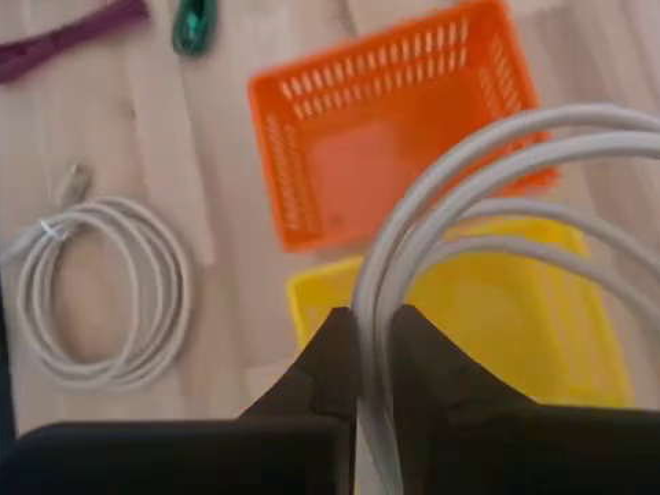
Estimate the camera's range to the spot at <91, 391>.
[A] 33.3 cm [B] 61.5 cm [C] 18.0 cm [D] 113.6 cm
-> [A] 33.3 cm
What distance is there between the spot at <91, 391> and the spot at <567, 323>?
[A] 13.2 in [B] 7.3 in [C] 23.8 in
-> [A] 13.2 in
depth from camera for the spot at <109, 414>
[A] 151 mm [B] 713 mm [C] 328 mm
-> [C] 328 mm
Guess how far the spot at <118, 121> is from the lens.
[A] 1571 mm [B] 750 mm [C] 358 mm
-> [C] 358 mm
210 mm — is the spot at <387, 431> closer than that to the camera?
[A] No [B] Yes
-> [B] Yes
